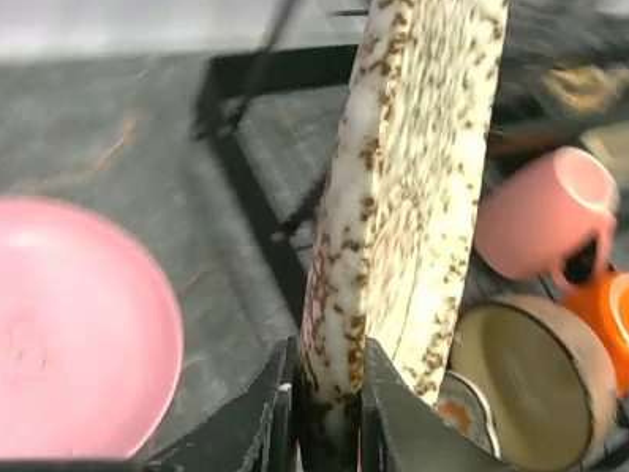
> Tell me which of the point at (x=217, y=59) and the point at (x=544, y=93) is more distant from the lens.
The point at (x=544, y=93), by depth.
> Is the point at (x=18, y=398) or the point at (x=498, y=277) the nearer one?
The point at (x=18, y=398), by the look of it.
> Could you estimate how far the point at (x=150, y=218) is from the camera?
47.8 centimeters, roughly.
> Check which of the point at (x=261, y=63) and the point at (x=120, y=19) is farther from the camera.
The point at (x=120, y=19) lies farther out.
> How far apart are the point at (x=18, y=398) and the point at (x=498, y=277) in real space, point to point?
Roughly 39.7 centimeters in a straight line.
